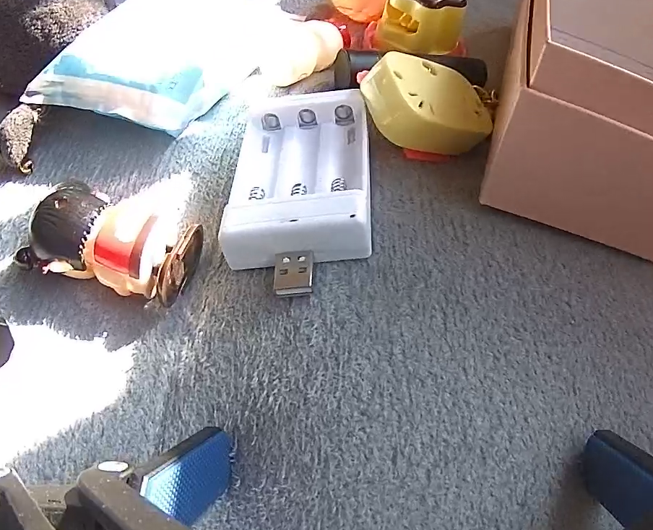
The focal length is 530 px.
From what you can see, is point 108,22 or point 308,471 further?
point 108,22

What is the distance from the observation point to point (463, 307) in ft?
0.541

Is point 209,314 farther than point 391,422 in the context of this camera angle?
Yes

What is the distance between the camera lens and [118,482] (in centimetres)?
8.2

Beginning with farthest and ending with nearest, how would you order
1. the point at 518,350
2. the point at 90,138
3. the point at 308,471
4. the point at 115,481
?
the point at 90,138
the point at 518,350
the point at 308,471
the point at 115,481

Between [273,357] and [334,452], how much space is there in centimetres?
3.5

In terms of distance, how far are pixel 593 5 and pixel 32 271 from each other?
33.6 centimetres

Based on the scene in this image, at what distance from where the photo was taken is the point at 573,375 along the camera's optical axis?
0.148 m

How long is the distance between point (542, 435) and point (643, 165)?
9.4cm

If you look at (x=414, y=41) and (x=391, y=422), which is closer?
(x=391, y=422)

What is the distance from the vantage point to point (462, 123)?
205 mm

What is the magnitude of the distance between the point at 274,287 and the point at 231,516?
7.0cm

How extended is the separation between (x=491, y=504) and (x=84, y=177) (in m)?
0.197

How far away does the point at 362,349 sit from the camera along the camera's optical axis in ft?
0.508

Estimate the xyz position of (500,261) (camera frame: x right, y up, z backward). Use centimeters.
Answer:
(6.0, 0.2, -18.0)

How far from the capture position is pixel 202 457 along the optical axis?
0.109 m

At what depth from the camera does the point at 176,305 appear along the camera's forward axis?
6.81 inches

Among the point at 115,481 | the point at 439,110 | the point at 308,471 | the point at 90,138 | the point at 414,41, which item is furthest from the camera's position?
the point at 414,41

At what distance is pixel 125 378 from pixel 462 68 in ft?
0.650

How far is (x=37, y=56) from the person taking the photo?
0.713ft

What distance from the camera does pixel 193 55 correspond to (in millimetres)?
212

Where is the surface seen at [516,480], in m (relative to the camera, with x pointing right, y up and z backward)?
(0.049, -0.057, -0.127)

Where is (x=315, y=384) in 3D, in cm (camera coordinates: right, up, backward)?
(-0.3, -3.3, -14.8)
